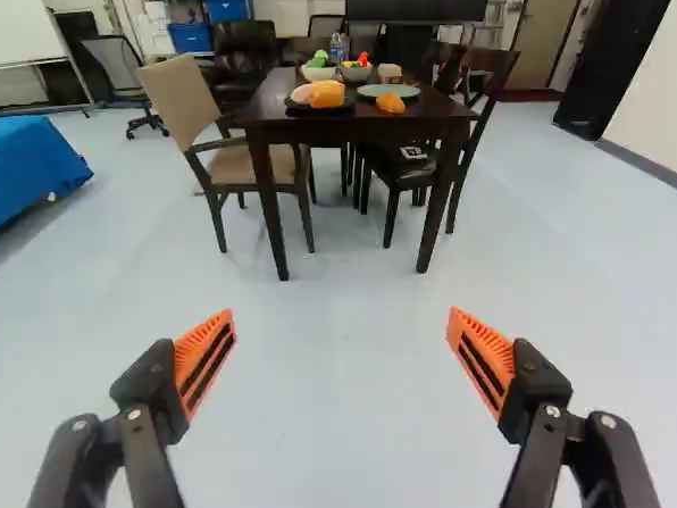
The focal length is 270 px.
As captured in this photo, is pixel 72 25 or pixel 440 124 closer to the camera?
pixel 440 124

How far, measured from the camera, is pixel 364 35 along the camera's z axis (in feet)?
12.085

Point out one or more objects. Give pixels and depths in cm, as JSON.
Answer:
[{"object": "pale green plate", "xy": [408, 91], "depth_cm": 109.8}, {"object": "dark table", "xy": [444, 108], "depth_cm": 96.8}, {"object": "dark plate", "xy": [297, 111], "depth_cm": 94.0}, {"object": "small brown block", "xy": [390, 73], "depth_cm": 129.5}, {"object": "beige chair", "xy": [183, 96], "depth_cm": 115.3}]

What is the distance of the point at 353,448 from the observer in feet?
2.671

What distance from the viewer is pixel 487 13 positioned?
413.1 centimetres

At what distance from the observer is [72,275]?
53.94 inches

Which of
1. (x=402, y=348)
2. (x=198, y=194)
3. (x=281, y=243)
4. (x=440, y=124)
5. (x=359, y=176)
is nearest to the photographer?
(x=440, y=124)

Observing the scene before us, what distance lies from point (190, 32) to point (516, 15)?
4807mm

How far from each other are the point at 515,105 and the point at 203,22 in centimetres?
468.3

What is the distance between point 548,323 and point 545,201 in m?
1.195

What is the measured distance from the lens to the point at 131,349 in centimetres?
105.6

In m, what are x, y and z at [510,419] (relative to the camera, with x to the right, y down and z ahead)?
(0.074, 0.071, 0.112)

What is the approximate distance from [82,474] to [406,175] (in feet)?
4.291

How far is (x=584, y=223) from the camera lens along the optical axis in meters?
1.731

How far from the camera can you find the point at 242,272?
1383 millimetres

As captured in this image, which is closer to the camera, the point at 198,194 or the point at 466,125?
the point at 466,125

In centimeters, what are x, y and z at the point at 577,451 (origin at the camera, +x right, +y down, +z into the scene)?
(9.1, 7.5, 9.6)

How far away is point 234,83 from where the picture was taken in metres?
3.080
